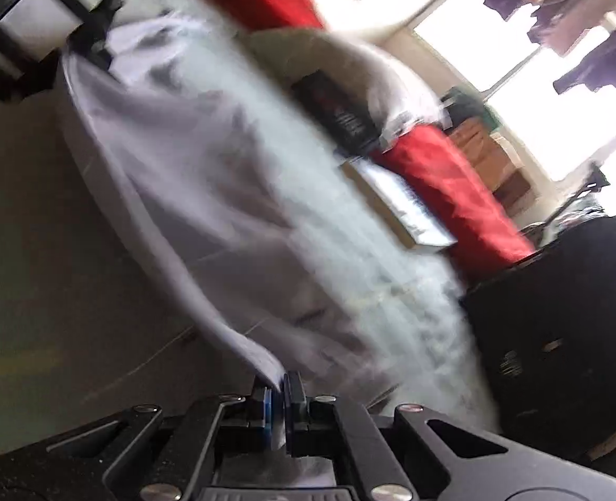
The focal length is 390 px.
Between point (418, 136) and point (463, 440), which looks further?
point (418, 136)

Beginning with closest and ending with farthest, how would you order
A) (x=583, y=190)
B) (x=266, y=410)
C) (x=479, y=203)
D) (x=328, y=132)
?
(x=266, y=410) < (x=328, y=132) < (x=479, y=203) < (x=583, y=190)

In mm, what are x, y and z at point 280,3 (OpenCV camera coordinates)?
(-71, -798, 1077)

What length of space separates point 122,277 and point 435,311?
430 mm

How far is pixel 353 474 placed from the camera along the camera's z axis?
0.199ft

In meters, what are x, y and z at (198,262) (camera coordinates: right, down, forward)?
(-0.053, 0.005, 0.183)

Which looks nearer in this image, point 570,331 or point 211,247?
point 211,247

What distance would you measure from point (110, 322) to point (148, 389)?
37mm

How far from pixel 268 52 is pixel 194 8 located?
21.8cm

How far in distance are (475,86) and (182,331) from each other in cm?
273.7

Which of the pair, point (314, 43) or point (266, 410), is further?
point (314, 43)

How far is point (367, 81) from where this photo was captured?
0.807 m

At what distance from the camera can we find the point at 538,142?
2192 mm

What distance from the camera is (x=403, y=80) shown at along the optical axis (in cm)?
96.6

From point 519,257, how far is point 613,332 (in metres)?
0.407

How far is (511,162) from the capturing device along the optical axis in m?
1.715

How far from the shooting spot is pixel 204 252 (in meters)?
0.185

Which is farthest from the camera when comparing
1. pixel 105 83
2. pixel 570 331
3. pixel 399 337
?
pixel 570 331

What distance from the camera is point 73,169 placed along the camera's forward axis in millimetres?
208

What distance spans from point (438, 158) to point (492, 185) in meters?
0.921

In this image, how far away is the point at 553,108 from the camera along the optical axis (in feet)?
6.897

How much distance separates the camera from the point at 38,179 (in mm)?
183

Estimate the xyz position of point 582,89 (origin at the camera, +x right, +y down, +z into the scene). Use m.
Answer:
(1.728, -1.053, 1.860)
